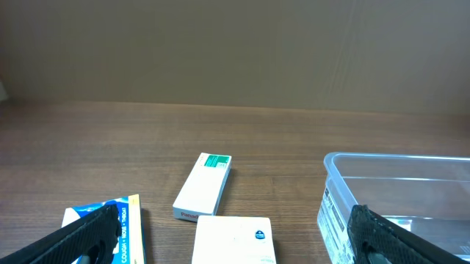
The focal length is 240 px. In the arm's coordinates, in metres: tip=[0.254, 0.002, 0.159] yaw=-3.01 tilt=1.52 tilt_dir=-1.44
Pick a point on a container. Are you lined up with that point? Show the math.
Container: pixel (412, 188)
Going straight down, the gripper lands: below the picture
Offset right in the picture: about 0.231 m
Offset up in the picture: about 0.160 m
Picture right, in the arm's axes = (cos(yaw), sin(yaw)) = (cos(-3.01), sin(-3.01)) = (-0.991, -0.131)
Picture up, in the arm's axes = (-sin(yaw), cos(yaw)) = (0.131, -0.991)
Move = offset right * picture right + offset up * picture up = 0.231 * (-0.991, -0.131) + 0.160 * (0.131, -0.991) = (-0.208, -0.189) m
New position = tip + move = (0.254, 0.002) + (-0.208, -0.189) = (0.046, -0.187) m
Distance to move = sqrt((-0.208)^2 + (-0.189)^2) = 0.281 m
Lined up (within 0.02 m)? 0.281 >= 0.02, so no
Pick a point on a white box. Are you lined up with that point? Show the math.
White box: pixel (198, 199)
Going straight down, the gripper lands: below the picture
Offset right in the picture: about -0.037 m
Offset up in the picture: about 0.154 m
Picture right, in the arm's axes = (cos(yaw), sin(yaw)) = (cos(-3.01), sin(-3.01)) = (-0.991, -0.131)
Picture up, in the arm's axes = (-sin(yaw), cos(yaw)) = (0.131, -0.991)
Move = offset right * picture right + offset up * picture up = -0.037 * (-0.991, -0.131) + 0.154 * (0.131, -0.991) = (0.057, -0.148) m
New position = tip + move = (0.254, 0.002) + (0.057, -0.148) = (0.311, -0.146) m
Distance to move = sqrt(0.057^2 + (-0.148)^2) = 0.159 m
Lined up (within 0.02 m)? 0.159 >= 0.02, so no
